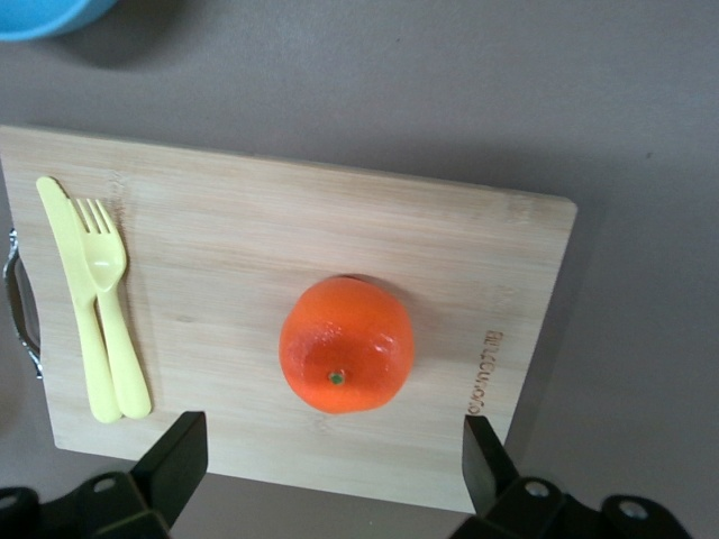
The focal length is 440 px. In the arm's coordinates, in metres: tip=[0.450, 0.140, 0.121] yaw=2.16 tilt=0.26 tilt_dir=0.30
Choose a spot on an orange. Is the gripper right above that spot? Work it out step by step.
Orange: pixel (345, 339)
Spot straight below the gripper: (351, 359)
Offset right in the picture: about -0.002 m
Offset up in the picture: about 0.011 m
Picture right, in the arm's axes = (cos(yaw), sin(yaw)) = (cos(2.16), sin(2.16)) = (-0.556, 0.831)
Picture up, in the arm's axes = (-sin(yaw), cos(yaw)) = (-0.831, -0.556)
Move = offset right * picture right + offset up * picture up = -0.002 * (-0.556, 0.831) + 0.011 * (-0.831, -0.556) = (-0.008, -0.008) m
Goal = tip + move = (0.450, 0.140) + (-0.008, -0.008) = (0.442, 0.132) m
Distance to move = sqrt((-0.008)^2 + (-0.008)^2) = 0.011 m
Lined up (within 0.02 m)? 0.011 < 0.02, so yes
